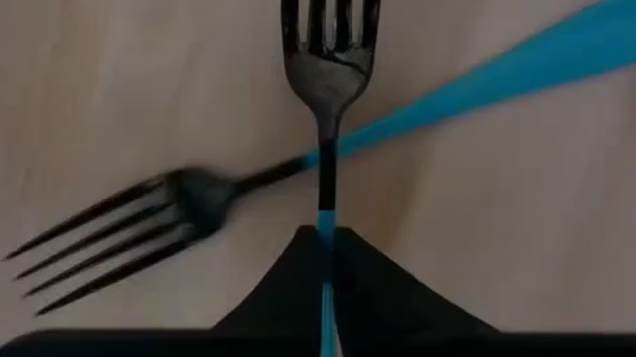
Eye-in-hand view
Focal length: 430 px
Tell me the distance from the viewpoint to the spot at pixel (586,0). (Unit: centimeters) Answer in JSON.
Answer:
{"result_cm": 11}
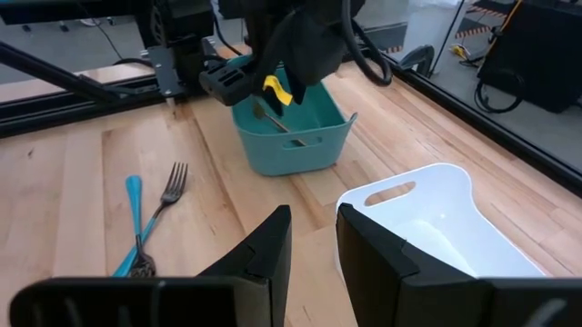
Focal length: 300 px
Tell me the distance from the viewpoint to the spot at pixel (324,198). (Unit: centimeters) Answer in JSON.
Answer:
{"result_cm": 36}
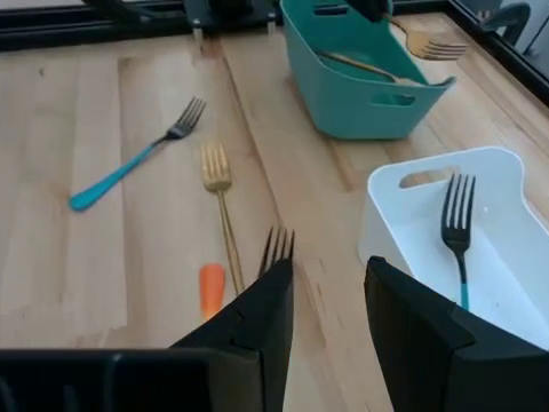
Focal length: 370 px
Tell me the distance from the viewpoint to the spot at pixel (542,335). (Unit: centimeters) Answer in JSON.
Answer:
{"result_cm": 28}
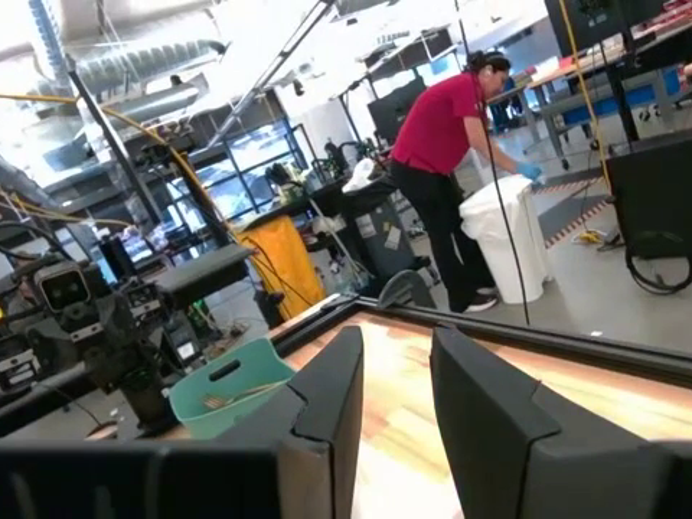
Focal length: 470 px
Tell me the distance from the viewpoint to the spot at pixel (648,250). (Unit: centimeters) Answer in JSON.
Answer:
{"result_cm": 213}
